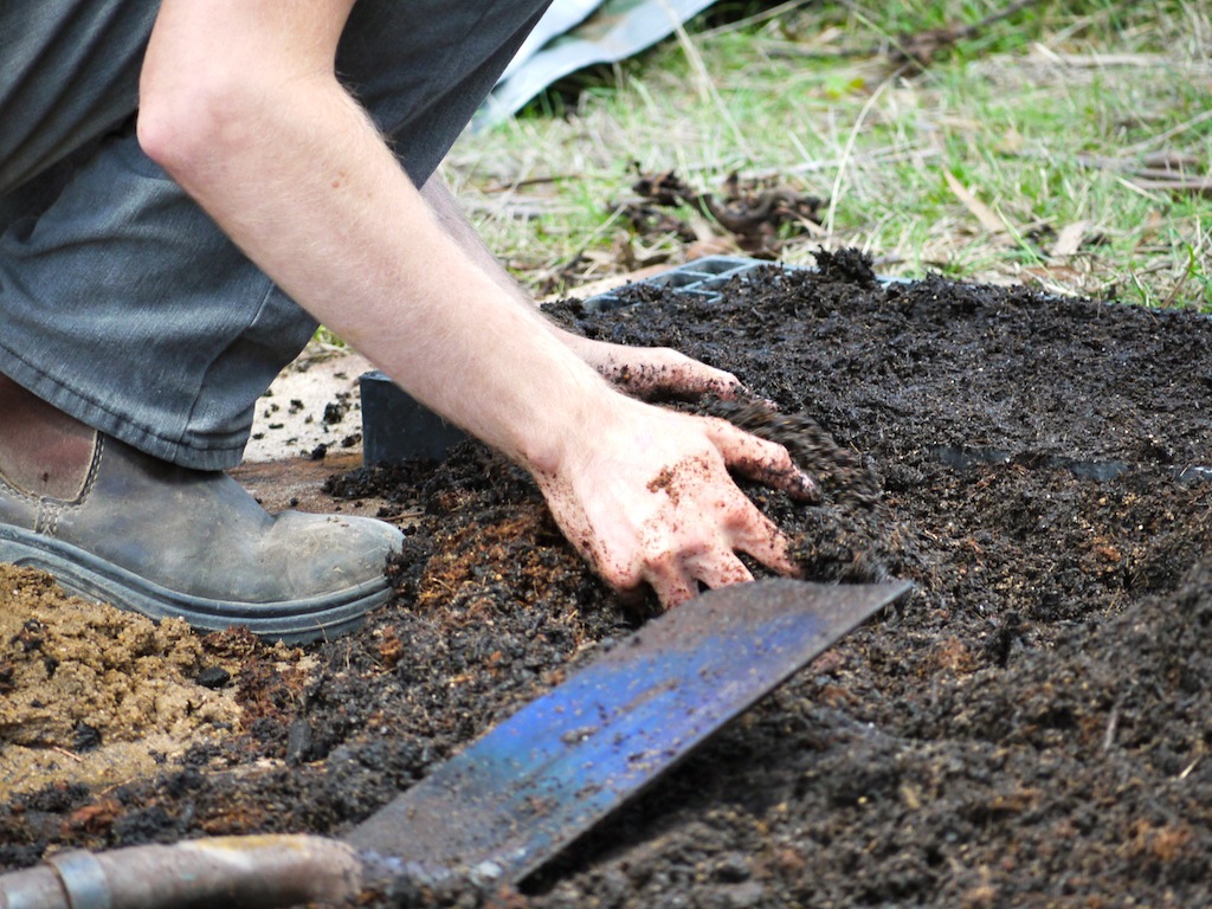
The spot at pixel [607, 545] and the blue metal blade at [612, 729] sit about sixteen centimetres from each other.
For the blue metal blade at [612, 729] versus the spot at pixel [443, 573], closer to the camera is the blue metal blade at [612, 729].
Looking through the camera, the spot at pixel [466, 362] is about one hundred six centimetres away.
